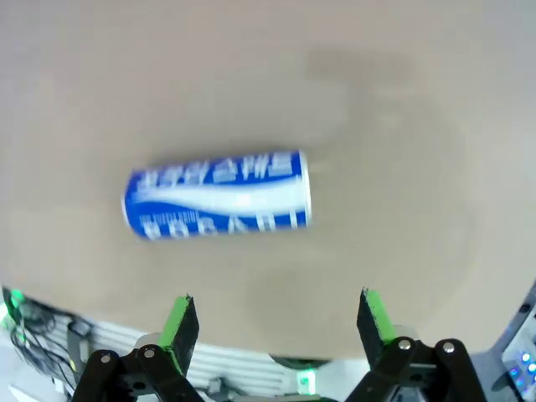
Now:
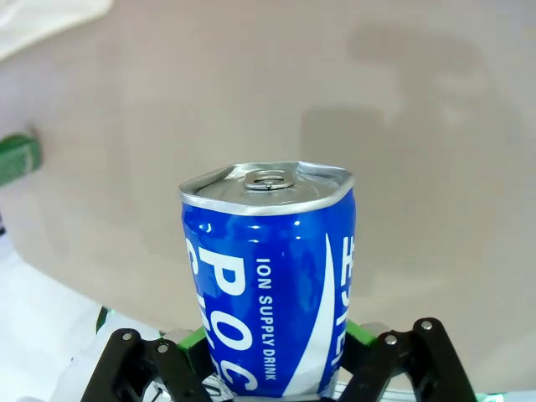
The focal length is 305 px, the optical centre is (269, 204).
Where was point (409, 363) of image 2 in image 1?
on the gripper
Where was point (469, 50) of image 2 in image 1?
[72, 36]
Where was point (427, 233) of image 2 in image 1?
[65, 166]
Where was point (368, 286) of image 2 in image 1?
[49, 211]
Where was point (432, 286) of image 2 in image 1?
[83, 210]
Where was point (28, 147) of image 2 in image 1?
out of view
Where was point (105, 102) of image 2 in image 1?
out of view
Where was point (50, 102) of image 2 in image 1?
out of view
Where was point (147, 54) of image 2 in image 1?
out of view
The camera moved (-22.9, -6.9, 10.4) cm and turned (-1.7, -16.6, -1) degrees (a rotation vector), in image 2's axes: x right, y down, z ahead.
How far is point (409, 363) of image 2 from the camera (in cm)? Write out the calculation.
In image 1: it moves with the camera, so can't triangulate
Estimated depth ≈ 9.5 cm
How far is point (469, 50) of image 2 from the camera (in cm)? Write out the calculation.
In image 1: (72, 36)
Lens distortion: too large to triangulate
Estimated depth ≈ 13.7 cm
